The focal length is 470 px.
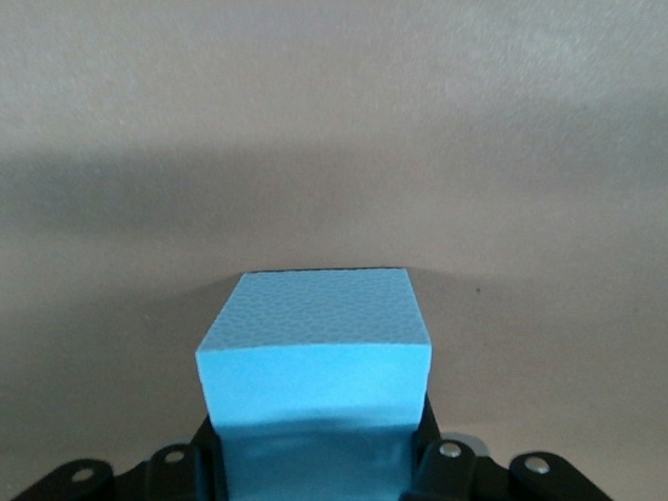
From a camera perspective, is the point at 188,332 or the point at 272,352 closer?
the point at 272,352

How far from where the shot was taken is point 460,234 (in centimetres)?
17.2

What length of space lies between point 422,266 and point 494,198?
0.118 ft

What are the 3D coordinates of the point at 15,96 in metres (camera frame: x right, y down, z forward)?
(-0.109, -0.053, 0.163)

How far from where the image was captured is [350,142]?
0.164 meters

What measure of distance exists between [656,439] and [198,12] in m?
0.245

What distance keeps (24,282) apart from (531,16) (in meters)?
0.205

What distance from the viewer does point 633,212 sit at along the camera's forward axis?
16.7cm

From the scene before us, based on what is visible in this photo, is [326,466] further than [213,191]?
No

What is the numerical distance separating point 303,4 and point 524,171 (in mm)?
95

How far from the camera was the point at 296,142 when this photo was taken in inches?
6.46

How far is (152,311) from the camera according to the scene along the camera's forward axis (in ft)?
0.602

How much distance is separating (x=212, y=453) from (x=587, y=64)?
6.60 inches

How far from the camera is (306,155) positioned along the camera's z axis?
0.543 feet

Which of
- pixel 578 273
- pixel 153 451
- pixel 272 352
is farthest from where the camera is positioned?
pixel 153 451

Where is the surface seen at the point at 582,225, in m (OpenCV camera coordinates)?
(0.092, -0.009, 0.169)

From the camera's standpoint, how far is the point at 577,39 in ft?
0.497

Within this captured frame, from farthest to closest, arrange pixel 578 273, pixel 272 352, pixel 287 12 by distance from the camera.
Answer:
pixel 578 273 > pixel 287 12 > pixel 272 352

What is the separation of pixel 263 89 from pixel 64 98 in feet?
0.224

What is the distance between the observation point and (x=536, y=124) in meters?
0.160

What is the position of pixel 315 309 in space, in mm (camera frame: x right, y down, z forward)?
(-5, 18, 140)

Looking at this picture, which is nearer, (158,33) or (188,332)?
(158,33)

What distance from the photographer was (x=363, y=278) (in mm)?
163
